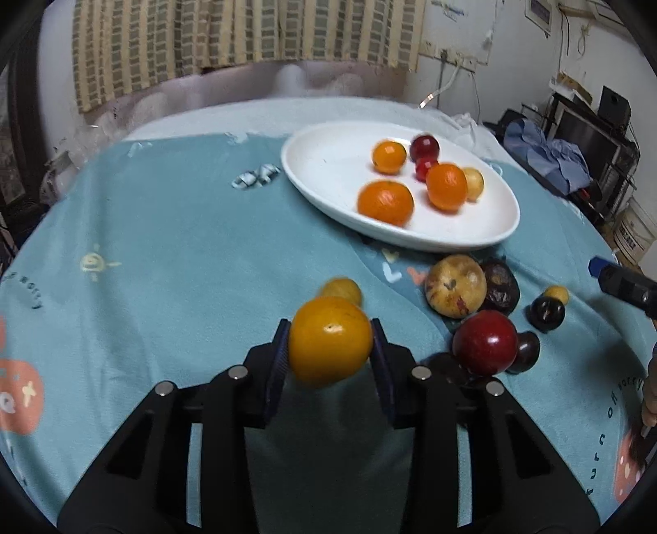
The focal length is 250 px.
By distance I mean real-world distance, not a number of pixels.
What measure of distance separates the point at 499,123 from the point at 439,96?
1.108 ft

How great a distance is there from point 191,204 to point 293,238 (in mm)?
116

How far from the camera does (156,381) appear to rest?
10.7 cm

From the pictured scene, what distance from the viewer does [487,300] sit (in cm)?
14.6

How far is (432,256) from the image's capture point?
18.7 cm

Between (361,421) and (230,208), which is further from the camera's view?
(230,208)

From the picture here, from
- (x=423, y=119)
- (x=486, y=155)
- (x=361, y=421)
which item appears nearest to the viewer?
(x=361, y=421)

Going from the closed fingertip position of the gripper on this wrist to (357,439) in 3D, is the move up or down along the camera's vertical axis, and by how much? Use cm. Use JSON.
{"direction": "down", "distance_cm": 5.4}

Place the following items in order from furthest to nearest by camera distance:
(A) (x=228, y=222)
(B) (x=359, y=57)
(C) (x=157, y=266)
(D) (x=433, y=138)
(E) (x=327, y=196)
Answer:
(B) (x=359, y=57) → (D) (x=433, y=138) → (E) (x=327, y=196) → (A) (x=228, y=222) → (C) (x=157, y=266)

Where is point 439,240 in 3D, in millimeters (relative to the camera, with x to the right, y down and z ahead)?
(73, -14, 154)

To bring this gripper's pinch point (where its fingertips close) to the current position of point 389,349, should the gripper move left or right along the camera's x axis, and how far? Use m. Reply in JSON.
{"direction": "right", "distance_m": 0.024}

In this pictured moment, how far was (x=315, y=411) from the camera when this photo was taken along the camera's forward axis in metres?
0.111

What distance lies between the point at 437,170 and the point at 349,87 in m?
0.940

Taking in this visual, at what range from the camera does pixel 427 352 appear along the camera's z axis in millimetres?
136

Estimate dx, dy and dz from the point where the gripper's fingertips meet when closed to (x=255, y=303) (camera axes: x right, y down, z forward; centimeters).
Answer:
(-4.5, -0.8, 2.1)

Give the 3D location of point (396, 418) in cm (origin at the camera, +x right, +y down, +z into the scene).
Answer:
(2.1, 4.8, 6.4)

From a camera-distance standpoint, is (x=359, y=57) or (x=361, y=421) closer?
(x=361, y=421)

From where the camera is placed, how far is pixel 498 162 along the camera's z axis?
1.024 feet

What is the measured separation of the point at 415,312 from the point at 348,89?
105.8 cm

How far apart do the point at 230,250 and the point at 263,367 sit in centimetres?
11.9

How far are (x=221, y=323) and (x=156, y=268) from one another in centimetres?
7.8

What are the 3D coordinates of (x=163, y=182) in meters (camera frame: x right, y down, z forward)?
(-0.195, -0.093, 0.244)

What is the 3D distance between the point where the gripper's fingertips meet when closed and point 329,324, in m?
0.035

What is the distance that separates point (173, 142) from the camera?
33.2 cm

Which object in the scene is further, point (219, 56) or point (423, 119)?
point (219, 56)

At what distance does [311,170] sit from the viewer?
10.02 inches

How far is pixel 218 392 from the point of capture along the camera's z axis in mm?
66
